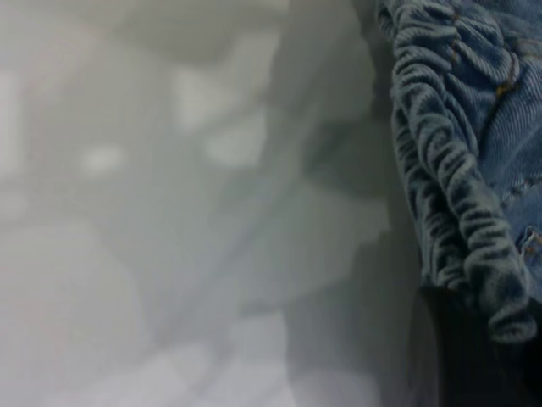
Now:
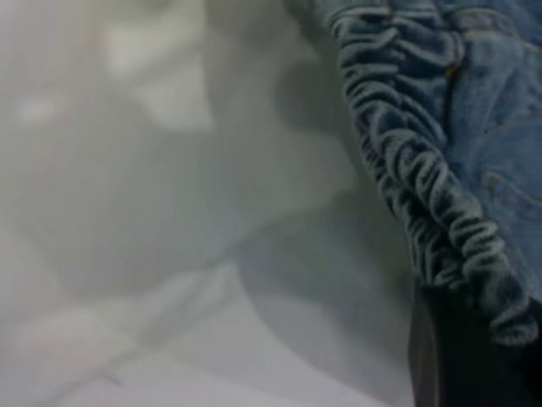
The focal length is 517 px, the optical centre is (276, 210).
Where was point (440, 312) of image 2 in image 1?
on the gripper
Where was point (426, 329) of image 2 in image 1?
on the gripper
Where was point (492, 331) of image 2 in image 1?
on the gripper
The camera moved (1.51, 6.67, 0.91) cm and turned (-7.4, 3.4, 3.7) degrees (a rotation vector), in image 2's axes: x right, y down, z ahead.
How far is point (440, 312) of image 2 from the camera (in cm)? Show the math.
Same point in image 1: it moves with the camera, so can't triangulate
Estimated depth ≈ 11.3 cm
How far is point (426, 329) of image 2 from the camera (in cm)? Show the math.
Same point in image 1: it moves with the camera, so can't triangulate
Estimated depth ≈ 11.3 cm
